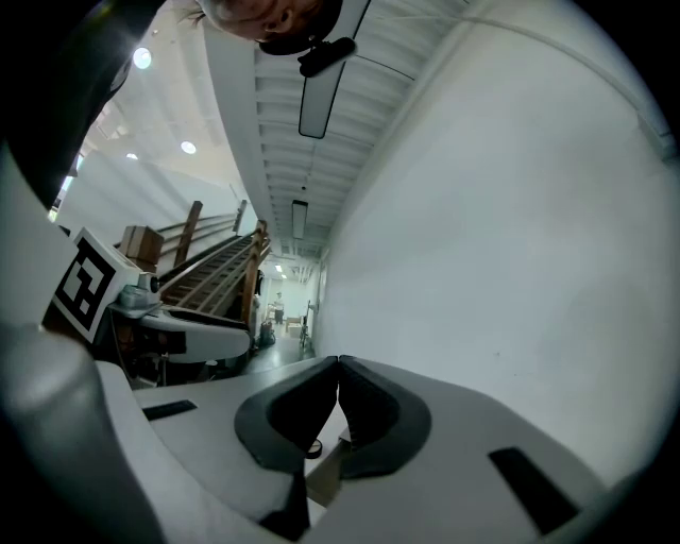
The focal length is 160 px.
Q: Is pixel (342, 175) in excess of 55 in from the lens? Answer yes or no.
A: yes
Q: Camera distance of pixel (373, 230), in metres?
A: ~1.16 m
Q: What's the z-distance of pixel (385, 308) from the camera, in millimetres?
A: ~852 mm
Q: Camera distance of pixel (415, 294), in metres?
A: ~0.63 m
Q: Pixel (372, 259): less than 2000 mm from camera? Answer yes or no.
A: yes
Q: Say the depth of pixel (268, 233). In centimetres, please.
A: ~306 cm
